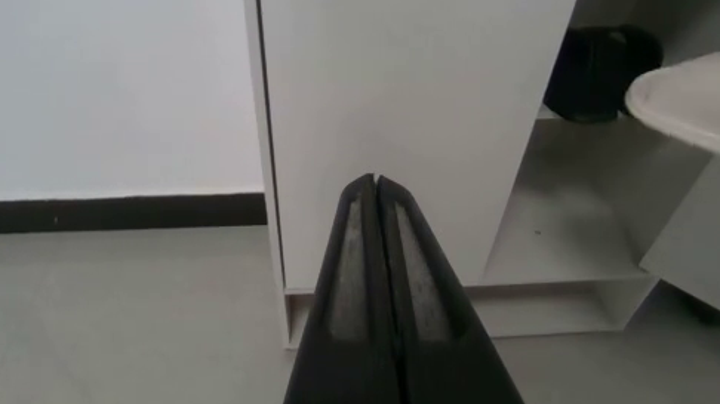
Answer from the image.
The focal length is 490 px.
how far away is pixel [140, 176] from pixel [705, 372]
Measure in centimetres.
93.6 centimetres.
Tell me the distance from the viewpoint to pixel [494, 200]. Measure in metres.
0.531 metres.
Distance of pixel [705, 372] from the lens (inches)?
29.1 inches.
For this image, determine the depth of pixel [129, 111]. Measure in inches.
28.6 inches.
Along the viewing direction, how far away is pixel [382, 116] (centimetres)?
44.1 centimetres.
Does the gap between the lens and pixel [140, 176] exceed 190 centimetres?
No.
